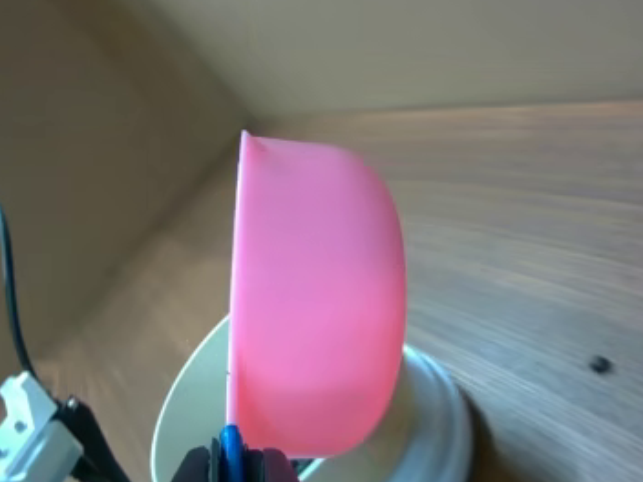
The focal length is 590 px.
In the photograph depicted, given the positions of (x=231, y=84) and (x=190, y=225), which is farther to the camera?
(x=231, y=84)

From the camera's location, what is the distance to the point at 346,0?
61.9 cm

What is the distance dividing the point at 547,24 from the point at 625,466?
327 mm

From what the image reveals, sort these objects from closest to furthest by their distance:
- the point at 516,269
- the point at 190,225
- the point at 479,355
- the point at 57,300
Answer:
the point at 479,355 < the point at 516,269 < the point at 190,225 < the point at 57,300

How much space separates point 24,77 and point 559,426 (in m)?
0.910

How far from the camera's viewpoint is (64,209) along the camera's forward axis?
38.08 inches

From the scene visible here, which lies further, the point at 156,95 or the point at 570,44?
the point at 156,95

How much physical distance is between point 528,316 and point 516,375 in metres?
0.042

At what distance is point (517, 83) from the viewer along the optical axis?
21.61 inches

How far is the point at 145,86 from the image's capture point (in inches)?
39.00

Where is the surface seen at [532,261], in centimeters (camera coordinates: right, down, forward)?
(13.8, 1.5, 41.6)

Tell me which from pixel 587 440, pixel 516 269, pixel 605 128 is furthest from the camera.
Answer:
pixel 605 128

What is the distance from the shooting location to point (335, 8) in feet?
2.096

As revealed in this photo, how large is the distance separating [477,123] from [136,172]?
63.7 cm

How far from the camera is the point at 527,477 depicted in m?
0.314

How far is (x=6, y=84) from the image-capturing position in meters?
0.895

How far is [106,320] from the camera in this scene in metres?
0.875

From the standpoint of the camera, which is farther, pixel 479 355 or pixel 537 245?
pixel 537 245

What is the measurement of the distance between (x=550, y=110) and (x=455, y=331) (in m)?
0.221

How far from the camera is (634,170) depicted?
417mm

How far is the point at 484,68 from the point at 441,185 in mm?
114

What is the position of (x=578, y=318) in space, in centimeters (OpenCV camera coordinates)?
(14.6, 4.6, 36.4)

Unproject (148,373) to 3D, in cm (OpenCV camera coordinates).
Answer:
(-20.1, 15.4, 66.4)
